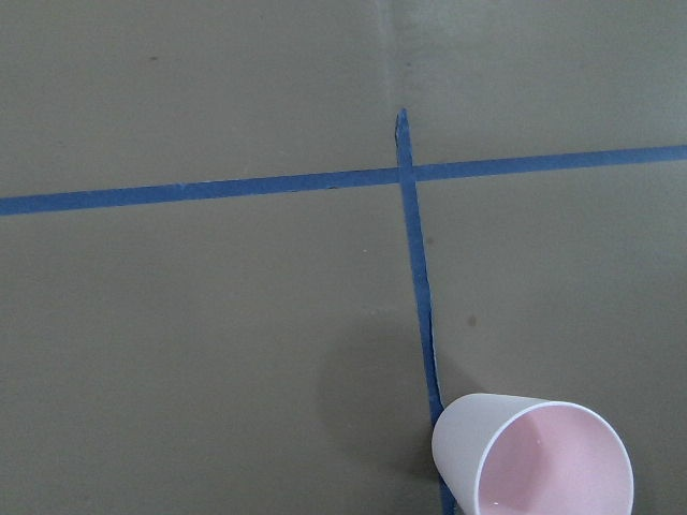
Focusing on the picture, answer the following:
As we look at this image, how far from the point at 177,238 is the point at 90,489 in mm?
143

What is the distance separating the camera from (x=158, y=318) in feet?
0.921

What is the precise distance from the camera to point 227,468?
0.279 meters

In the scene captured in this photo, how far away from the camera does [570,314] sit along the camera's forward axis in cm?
32.3

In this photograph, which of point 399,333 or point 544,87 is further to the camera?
point 544,87

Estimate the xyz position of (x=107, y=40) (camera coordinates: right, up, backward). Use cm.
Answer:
(-13.7, 12.8, -28.9)

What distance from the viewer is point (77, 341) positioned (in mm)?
273

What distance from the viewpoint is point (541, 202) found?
12.86 inches

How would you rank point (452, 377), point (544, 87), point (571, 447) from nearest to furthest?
point (571, 447) < point (452, 377) < point (544, 87)

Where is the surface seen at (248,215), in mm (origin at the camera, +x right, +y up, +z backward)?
(-56, 27, -294)

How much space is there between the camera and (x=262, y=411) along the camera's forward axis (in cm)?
28.5

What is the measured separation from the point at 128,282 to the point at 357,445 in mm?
161

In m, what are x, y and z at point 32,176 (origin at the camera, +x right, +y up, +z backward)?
(-0.173, 0.047, -0.276)

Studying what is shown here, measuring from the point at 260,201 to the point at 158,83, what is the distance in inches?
3.57

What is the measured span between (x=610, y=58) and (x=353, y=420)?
0.300 metres

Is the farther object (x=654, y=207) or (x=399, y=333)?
(x=654, y=207)

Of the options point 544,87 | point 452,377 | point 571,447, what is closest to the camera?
point 571,447

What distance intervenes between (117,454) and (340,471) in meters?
0.124

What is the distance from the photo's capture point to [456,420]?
0.895 feet

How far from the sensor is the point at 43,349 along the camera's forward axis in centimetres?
26.9

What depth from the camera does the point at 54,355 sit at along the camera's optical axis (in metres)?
0.270

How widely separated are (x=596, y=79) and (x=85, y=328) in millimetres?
361

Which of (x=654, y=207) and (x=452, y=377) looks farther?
(x=654, y=207)
